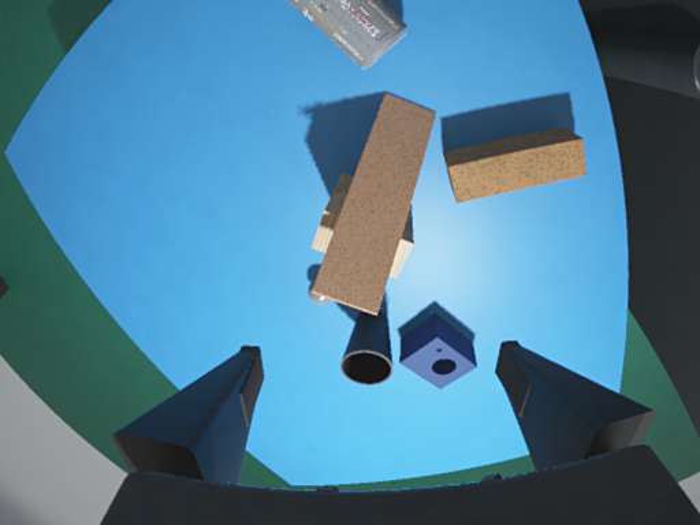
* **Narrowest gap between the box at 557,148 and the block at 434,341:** 8 in
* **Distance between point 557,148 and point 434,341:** 12 in
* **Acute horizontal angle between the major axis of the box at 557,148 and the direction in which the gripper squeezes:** 19°
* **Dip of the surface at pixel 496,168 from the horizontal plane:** 0°
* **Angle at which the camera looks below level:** 57°
